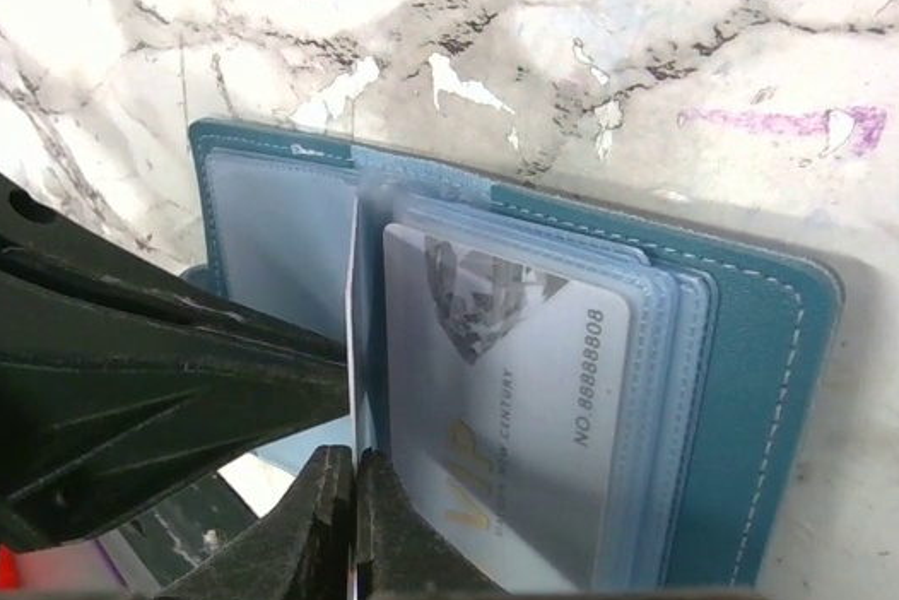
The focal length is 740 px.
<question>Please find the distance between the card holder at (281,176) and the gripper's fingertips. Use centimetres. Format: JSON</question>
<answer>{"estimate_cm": 6.8}</answer>
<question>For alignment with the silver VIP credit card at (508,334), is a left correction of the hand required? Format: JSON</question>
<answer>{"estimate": false}</answer>
